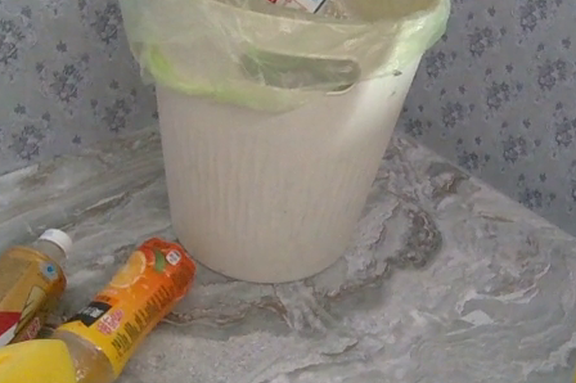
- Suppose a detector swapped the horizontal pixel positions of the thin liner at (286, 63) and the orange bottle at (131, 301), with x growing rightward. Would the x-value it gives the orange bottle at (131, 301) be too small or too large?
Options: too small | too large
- too large
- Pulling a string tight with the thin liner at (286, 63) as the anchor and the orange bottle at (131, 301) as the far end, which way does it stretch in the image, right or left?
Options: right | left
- left
